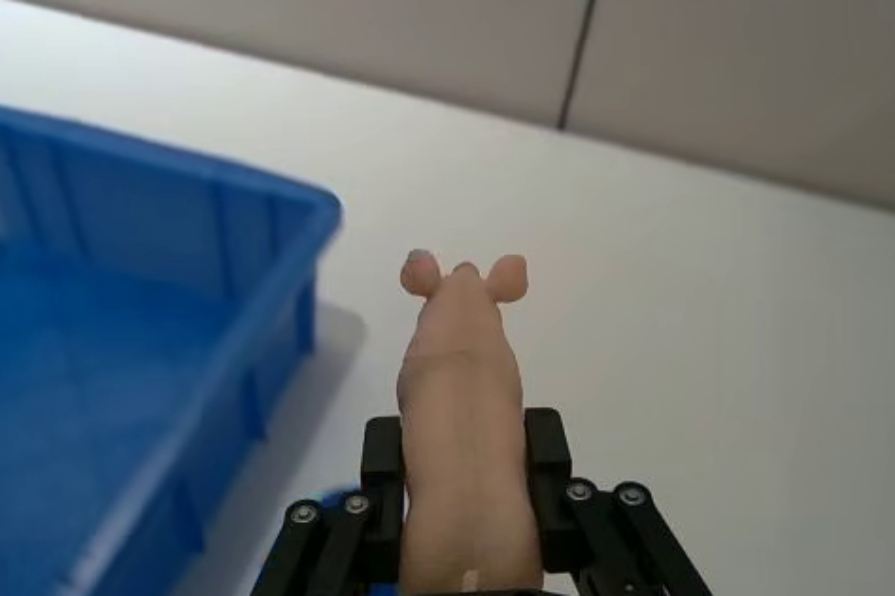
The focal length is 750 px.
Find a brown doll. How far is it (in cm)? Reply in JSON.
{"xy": [471, 523], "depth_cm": 14.5}
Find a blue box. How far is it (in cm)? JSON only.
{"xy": [76, 302], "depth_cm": 32.4}
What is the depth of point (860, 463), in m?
0.31
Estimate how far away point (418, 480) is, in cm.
15.3
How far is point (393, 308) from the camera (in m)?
0.35
